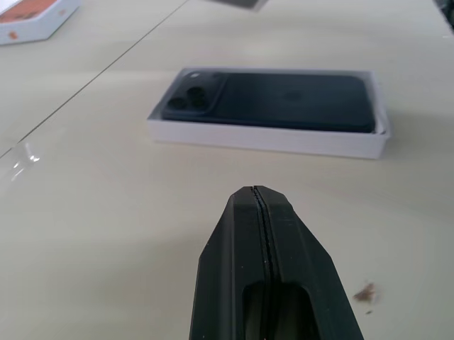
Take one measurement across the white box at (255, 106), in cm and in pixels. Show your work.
True span ≈ 17.7 cm
Edge pixels: (160, 99), (387, 116)
Apparent span = √((387 − 160)² + (116 − 99)²) = 228 px
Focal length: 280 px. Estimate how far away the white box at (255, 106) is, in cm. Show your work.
Distance from the camera = focal length × true span ÷ apparent span = 280 × 17.7 ÷ 228 = 21.7 cm
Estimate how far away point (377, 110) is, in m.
0.208
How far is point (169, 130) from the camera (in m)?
0.216
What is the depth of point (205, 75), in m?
0.249
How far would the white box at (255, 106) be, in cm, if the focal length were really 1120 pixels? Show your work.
Distance from the camera = focal length × true span ÷ apparent span = 1120 × 17.7 ÷ 228 = 86.9 cm
